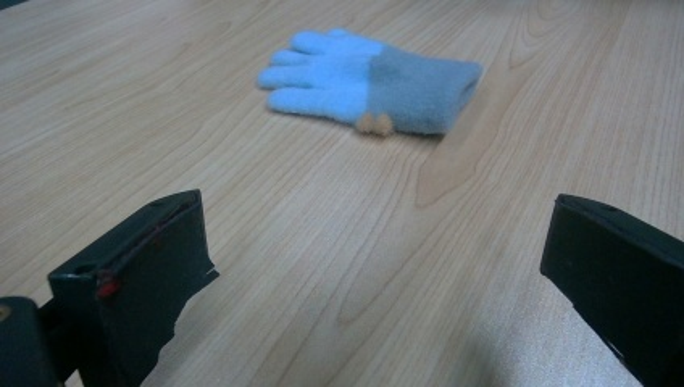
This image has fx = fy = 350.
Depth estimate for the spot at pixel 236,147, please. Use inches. 7.2 in
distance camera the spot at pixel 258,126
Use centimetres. 19.4 cm
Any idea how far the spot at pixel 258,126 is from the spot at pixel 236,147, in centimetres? 1.9 cm
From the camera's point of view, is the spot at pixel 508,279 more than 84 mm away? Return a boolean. True
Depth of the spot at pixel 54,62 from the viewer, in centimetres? 26.9 cm
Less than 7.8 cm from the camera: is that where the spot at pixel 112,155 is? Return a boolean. False
